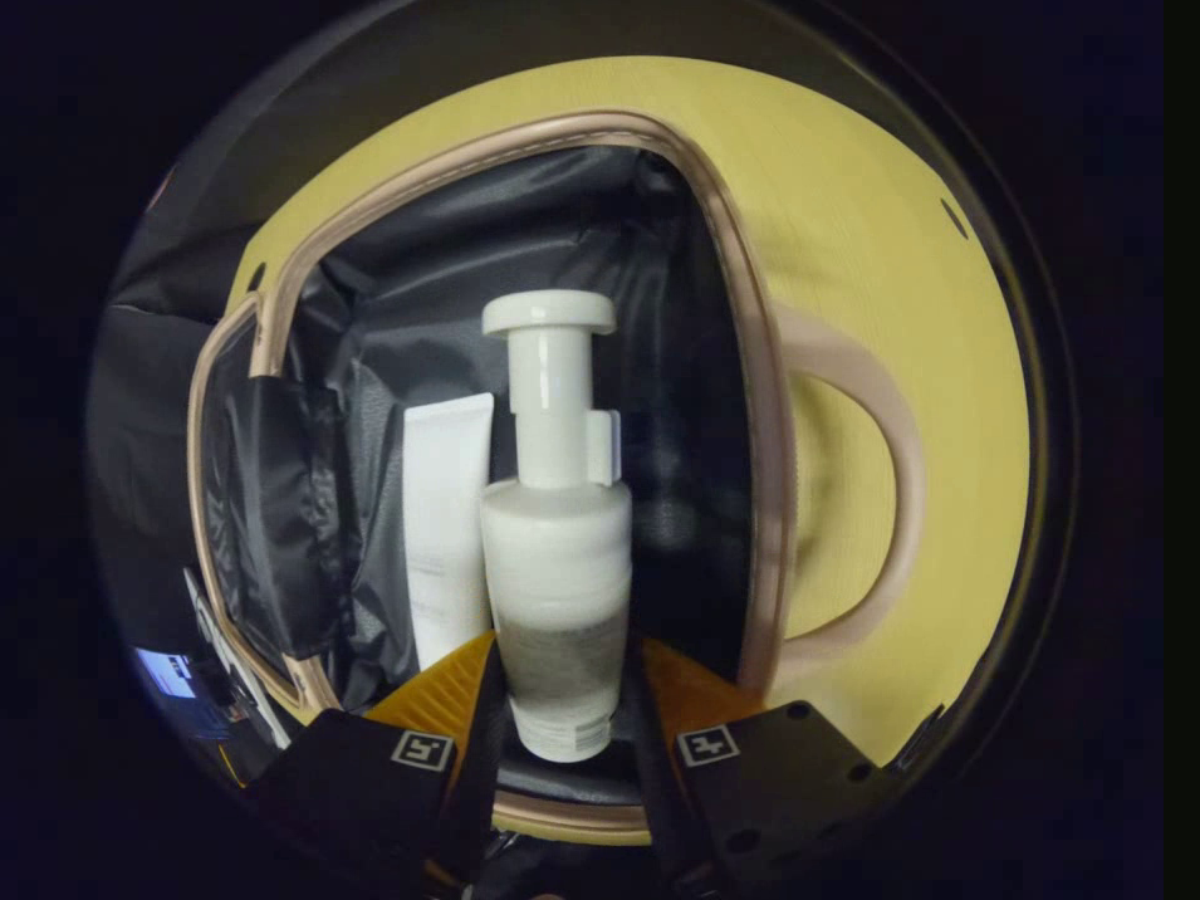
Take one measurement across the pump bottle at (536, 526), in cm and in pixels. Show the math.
Actual size: about 3.7 cm
Opposite edges: (480, 526), (631, 526)
Apparent size = 631 - 480 = 151 px
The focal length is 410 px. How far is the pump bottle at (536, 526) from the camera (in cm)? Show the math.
Distance from the camera = focal length * actual size / apparent size = 410 * 3.7 / 151 = 10.0 cm
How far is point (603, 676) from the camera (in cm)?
11.3
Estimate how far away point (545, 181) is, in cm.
13.9
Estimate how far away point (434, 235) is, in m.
0.175
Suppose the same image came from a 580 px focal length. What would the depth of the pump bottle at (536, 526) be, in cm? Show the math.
Distance from the camera = focal length * actual size / apparent size = 580 * 3.7 / 151 = 14.2 cm
